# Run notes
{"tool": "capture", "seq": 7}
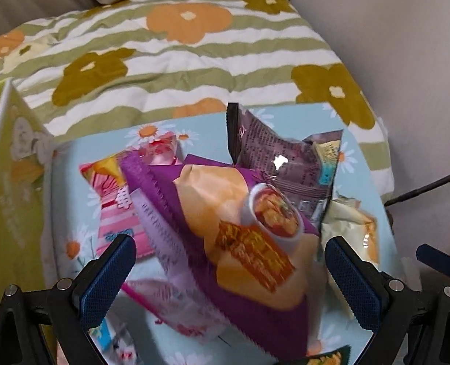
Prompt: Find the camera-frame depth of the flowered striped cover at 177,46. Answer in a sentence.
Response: The photo places the flowered striped cover at 177,46 at a depth of 0.567 m.

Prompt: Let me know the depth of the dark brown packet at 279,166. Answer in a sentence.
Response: The dark brown packet at 279,166 lies at roughly 0.172 m from the camera.

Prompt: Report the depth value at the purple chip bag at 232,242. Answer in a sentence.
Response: The purple chip bag at 232,242 is at a depth of 0.099 m.

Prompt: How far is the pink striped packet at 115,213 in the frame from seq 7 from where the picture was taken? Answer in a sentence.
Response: From the lens, the pink striped packet at 115,213 in the frame from seq 7 is about 0.160 m away.

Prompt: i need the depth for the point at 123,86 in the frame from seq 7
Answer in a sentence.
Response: In camera coordinates, the point at 123,86 in the frame from seq 7 has a depth of 0.484 m.

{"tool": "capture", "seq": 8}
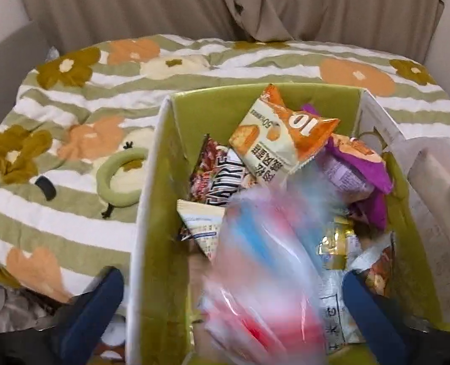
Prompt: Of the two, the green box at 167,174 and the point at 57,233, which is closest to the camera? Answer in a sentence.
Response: Between the green box at 167,174 and the point at 57,233, the one more in the foreground is the green box at 167,174.

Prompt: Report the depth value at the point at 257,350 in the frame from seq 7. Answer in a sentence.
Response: The depth at the point at 257,350 in the frame from seq 7 is 0.176 m.

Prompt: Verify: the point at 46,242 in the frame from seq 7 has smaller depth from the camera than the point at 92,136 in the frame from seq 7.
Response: yes

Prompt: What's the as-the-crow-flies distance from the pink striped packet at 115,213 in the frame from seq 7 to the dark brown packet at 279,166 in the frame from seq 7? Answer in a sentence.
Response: The real-world distance between the pink striped packet at 115,213 in the frame from seq 7 and the dark brown packet at 279,166 in the frame from seq 7 is approximately 0.134 m.

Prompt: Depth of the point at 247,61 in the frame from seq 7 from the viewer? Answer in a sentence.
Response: Relative to the camera, the point at 247,61 in the frame from seq 7 sits at a depth of 0.575 m.

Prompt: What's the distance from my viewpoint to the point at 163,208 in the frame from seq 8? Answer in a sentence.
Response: The photo places the point at 163,208 in the frame from seq 8 at a depth of 0.225 m.

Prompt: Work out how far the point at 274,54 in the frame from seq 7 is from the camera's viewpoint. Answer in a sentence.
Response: From where the picture was taken, the point at 274,54 in the frame from seq 7 is about 0.587 m away.

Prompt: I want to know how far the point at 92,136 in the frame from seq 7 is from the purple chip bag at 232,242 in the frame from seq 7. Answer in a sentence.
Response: The estimated distance from the purple chip bag at 232,242 in the frame from seq 7 to the point at 92,136 in the frame from seq 7 is 0.261 m.

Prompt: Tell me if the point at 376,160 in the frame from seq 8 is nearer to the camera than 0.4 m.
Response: yes

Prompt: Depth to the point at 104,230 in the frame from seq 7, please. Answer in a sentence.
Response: The estimated depth of the point at 104,230 in the frame from seq 7 from the camera is 0.157 m.

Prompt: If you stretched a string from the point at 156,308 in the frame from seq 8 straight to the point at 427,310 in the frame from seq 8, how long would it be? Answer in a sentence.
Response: The point at 156,308 in the frame from seq 8 and the point at 427,310 in the frame from seq 8 sit about 0.240 m from each other.

